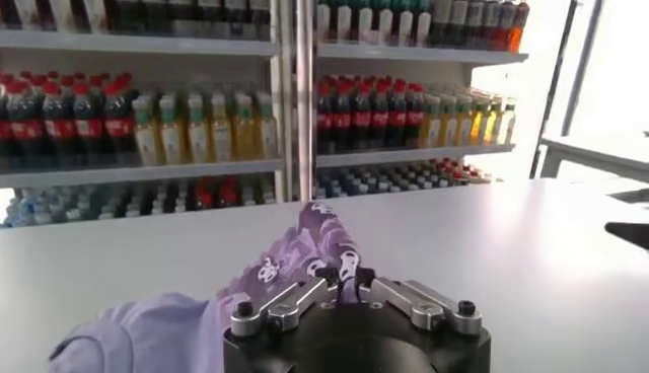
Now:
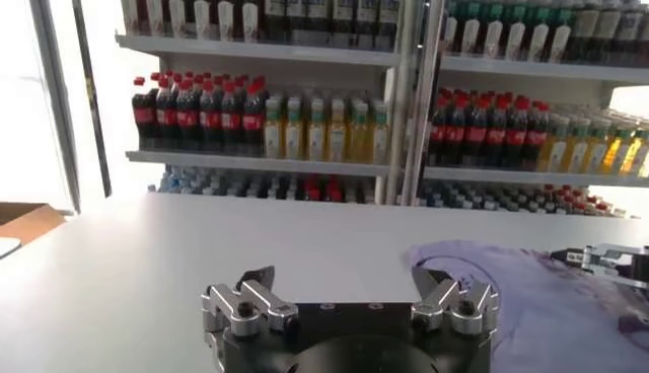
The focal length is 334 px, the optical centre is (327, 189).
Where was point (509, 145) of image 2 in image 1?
[392, 126]
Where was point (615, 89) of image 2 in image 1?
[473, 69]
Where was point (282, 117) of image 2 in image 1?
[155, 118]
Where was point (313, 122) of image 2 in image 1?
[193, 120]
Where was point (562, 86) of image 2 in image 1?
[432, 68]
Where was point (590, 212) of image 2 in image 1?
[466, 179]
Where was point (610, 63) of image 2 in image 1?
[466, 46]
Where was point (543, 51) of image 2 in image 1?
[410, 36]
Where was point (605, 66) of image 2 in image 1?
[462, 49]
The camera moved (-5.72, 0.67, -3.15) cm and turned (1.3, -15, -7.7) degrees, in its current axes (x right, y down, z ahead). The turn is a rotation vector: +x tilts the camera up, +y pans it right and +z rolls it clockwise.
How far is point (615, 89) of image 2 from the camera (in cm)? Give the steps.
In image 1: (473, 69)
Lens distortion: small
Without the rotation = (473, 69) rotated by (-1.3, 15, 7.7) degrees = (610, 87)
Disparity in x = 610 − 615 = -5 px, too small to triangulate
Depth ≈ 142.5 cm
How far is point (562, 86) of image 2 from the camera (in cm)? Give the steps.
In image 1: (432, 68)
Lens distortion: small
Without the rotation = (432, 68) rotated by (-1.3, 15, 7.7) degrees = (556, 84)
Disparity in x = 556 − 562 = -6 px, too small to triangulate
Depth ≈ 143.8 cm
